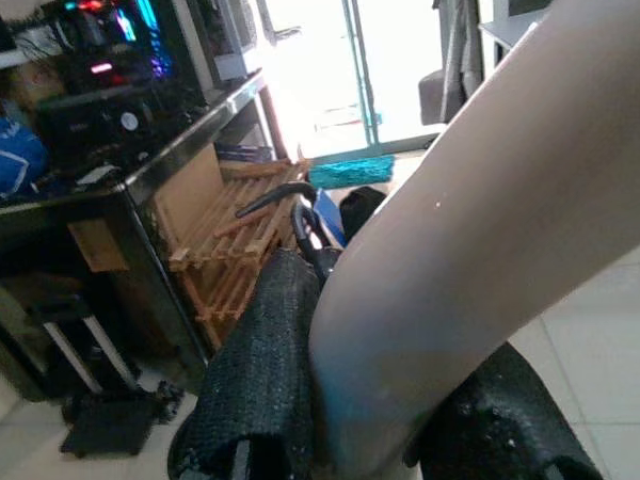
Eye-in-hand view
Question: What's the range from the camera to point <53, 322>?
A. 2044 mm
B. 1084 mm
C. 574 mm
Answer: B

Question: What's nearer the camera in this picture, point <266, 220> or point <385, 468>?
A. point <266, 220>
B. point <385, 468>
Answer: B

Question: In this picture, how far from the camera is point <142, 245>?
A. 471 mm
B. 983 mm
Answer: B

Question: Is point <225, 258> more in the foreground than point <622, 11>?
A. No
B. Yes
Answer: A

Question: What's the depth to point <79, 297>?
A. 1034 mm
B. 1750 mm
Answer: A

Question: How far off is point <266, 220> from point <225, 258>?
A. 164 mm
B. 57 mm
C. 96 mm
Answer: A

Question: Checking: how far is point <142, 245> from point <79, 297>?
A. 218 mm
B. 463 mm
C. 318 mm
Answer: A

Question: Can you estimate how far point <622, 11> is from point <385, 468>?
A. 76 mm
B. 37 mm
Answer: A

